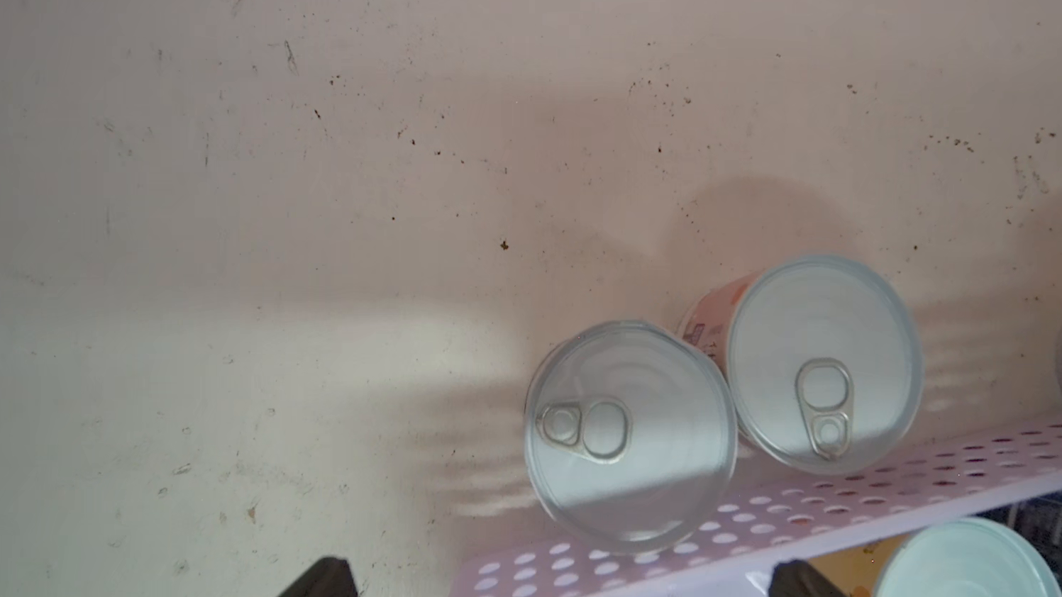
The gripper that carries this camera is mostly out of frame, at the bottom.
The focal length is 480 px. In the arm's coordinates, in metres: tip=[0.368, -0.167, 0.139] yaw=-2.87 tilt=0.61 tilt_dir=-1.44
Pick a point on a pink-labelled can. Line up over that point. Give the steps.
Pink-labelled can: at (806, 332)
Where the gripper would land: (542, 506)
Offset right in the picture ≈ 0.096 m
Offset up in the picture ≈ 0.054 m
Picture right, in the arm's axes = (cos(yaw), sin(yaw)) = (cos(-2.87), sin(-2.87)) = (-0.963, -0.268)
Picture up, in the arm's axes = (-sin(yaw), cos(yaw)) = (0.268, -0.963)
Move = offset right · picture right + offset up · picture up = 0.096 · (-0.963, -0.268) + 0.054 · (0.268, -0.963) = (-0.078, -0.078) m
Target = tip + move = (0.368, -0.167) + (-0.078, -0.078) = (0.290, -0.245) m
Distance to move = √((-0.078)² + (-0.078)²) = 0.110 m
Lined up before the move (within 0.02 m)? 0.110 ≥ 0.02, so no
